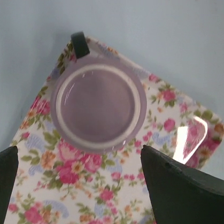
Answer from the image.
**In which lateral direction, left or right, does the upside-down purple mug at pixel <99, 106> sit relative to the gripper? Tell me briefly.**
My answer: right.

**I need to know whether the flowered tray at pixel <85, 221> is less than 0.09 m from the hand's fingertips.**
no

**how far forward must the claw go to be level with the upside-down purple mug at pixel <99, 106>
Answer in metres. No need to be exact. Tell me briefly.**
That'd be 0.04 m.

